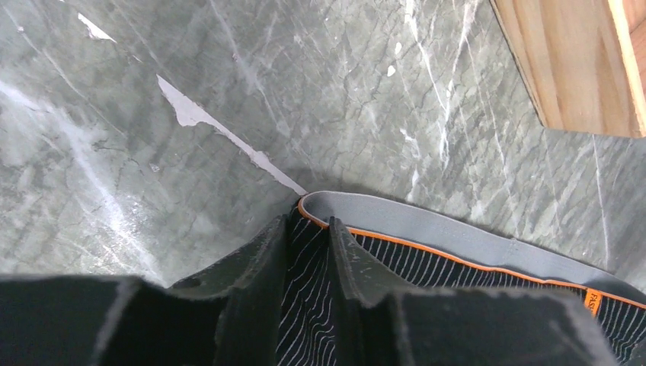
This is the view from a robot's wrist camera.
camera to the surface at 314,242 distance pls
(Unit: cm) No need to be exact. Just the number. 15
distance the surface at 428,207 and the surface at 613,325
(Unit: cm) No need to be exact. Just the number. 22
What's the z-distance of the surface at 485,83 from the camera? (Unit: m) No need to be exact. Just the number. 0.17
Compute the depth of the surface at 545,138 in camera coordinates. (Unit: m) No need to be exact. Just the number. 0.20
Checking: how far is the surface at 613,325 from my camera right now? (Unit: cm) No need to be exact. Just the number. 26
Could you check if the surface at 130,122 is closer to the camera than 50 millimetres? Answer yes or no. No
